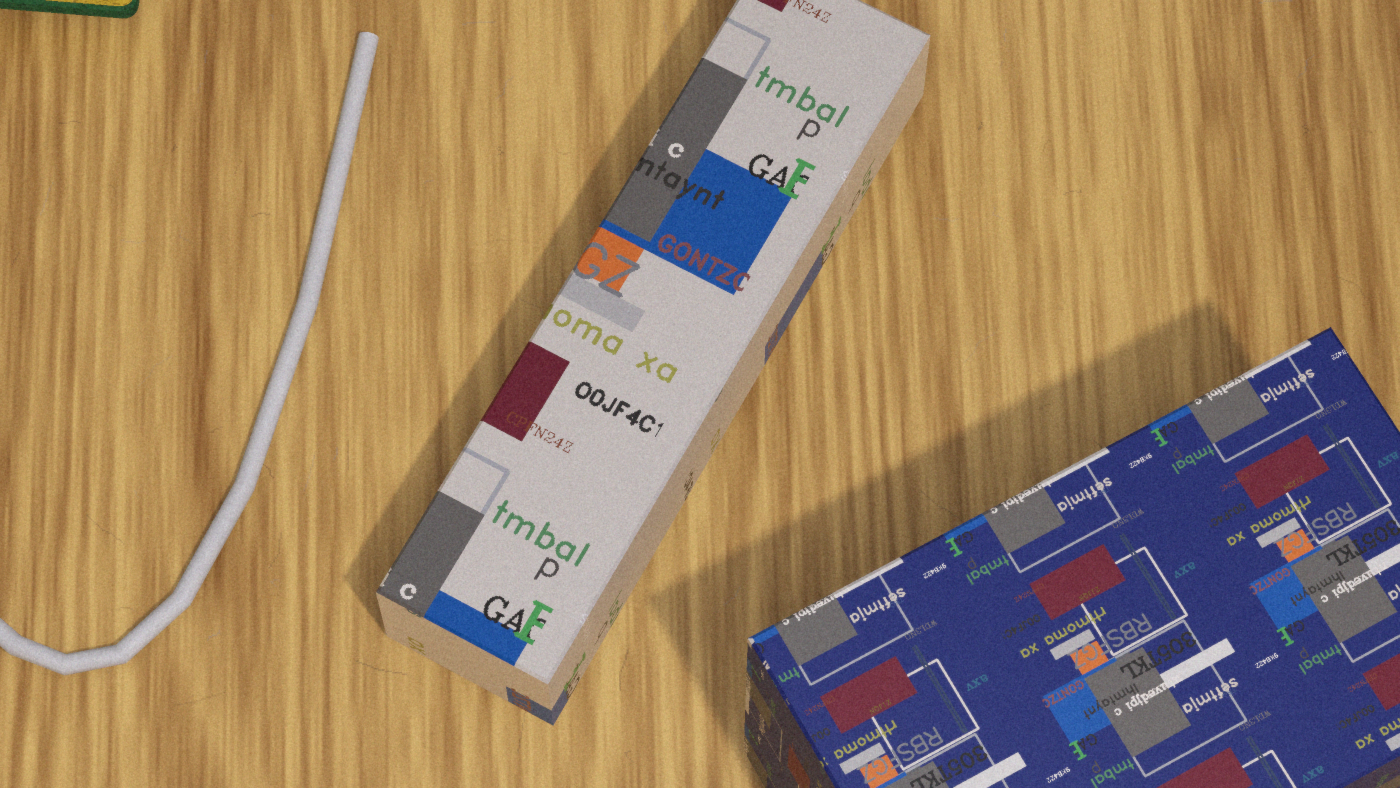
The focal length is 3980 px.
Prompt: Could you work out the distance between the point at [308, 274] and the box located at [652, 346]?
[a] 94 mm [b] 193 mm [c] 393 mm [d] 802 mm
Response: a

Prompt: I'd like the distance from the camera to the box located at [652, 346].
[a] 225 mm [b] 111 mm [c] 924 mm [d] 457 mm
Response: c

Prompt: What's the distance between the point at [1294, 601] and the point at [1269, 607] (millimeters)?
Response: 6 mm

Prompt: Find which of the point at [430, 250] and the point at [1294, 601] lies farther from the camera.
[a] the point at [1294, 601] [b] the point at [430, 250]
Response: b

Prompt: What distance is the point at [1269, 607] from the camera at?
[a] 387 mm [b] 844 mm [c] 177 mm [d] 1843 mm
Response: b

